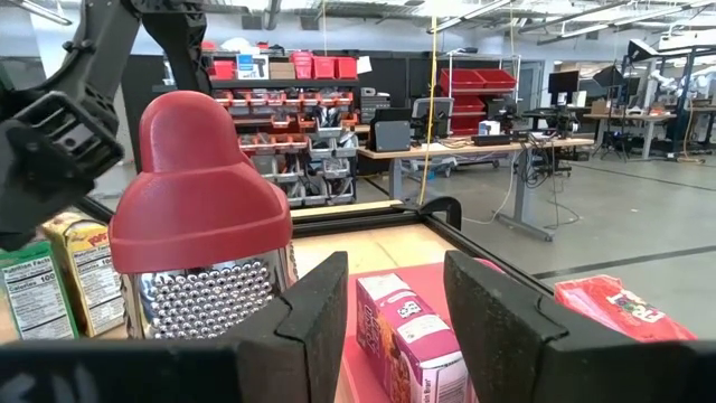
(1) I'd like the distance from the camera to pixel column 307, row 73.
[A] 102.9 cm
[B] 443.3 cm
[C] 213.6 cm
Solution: C
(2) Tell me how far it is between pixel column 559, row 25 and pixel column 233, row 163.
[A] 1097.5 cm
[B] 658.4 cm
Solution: B
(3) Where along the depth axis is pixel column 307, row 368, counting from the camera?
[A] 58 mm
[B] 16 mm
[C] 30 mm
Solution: A
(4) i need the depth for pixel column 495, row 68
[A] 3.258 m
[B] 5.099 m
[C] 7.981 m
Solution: B
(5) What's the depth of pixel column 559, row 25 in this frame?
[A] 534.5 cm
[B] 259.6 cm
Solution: A
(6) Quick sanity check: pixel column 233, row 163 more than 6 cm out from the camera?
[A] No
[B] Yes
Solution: B
